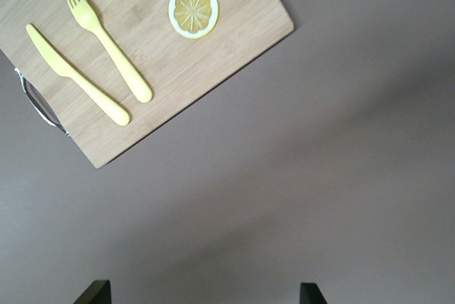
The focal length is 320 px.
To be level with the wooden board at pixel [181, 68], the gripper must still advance 9.9 inches.
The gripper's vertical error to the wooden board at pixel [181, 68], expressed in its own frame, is 6.3 inches up.
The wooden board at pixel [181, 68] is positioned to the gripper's left.
